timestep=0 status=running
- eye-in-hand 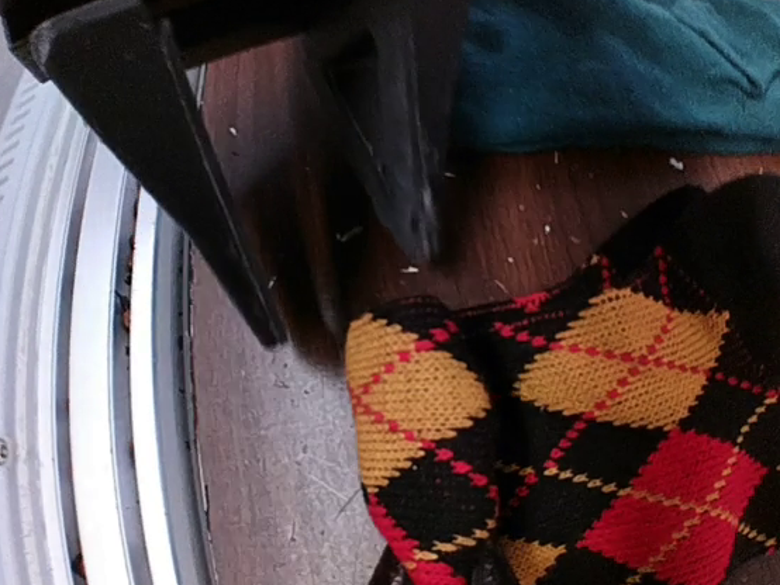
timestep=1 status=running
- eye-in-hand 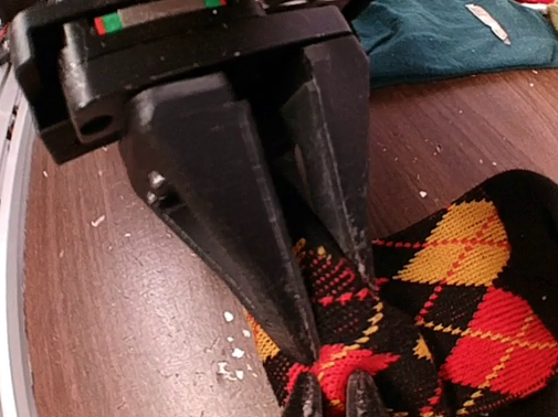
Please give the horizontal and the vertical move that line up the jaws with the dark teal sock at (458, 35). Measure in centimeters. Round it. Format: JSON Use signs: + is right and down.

{"right_cm": 8, "down_cm": -9}

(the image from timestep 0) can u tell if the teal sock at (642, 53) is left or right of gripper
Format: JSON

{"value": "right"}

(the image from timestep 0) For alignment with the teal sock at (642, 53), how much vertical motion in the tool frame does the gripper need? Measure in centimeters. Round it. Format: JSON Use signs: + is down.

{"down_cm": -11}

